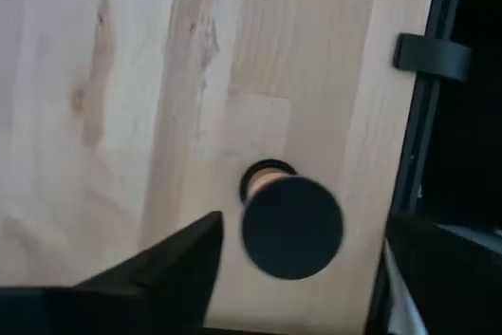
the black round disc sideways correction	Left: 3 millimeters
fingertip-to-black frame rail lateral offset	Right: 96 millimeters
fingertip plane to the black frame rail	132 millimeters
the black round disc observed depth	129 millimeters
